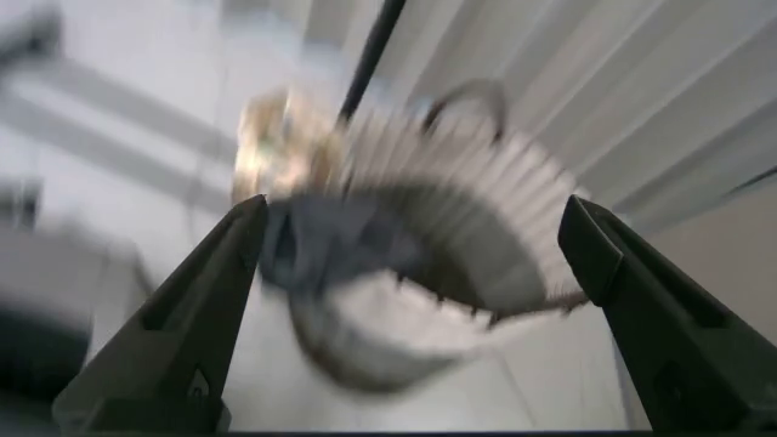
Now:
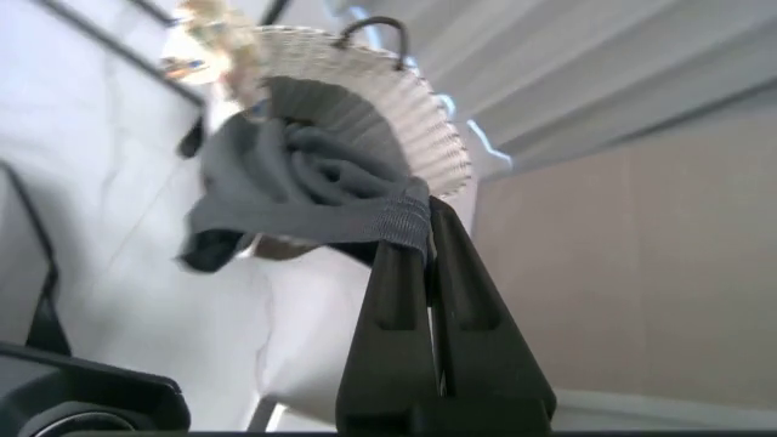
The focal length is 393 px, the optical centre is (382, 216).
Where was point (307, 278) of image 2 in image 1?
[427, 417]
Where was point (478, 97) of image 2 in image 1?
[570, 170]
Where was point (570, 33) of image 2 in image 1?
[664, 76]
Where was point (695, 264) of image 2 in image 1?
out of view
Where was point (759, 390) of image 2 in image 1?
out of view
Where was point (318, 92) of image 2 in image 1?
[408, 189]
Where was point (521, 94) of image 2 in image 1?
[620, 155]
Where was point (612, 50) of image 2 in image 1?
[723, 80]
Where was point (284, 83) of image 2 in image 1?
[371, 184]
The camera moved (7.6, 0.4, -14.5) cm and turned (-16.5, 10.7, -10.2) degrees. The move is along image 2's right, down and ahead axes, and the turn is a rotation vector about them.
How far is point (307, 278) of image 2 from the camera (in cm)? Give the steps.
Same point in image 1: (427, 417)
Lens distortion: small
Corrected for the turn = (427, 417) rotated by (16.5, -10.7, 10.2) degrees = (329, 288)
Disparity in x = 329 - 307 = 22 px
Pixels from centre = 329 - 382 = -53 px
Depth = (focal length * move right - pixels from centre * move ahead) / disparity = (393 * 7.6 - (-53) * (-14.5)) / 22 = (2986.8 - 768.5) / 22 = 2218.3 / 22 = 100.8 cm
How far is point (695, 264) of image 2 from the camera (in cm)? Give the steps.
Same point in image 1: out of view, so can't triangulate
Depth ≈ 90.8 cm
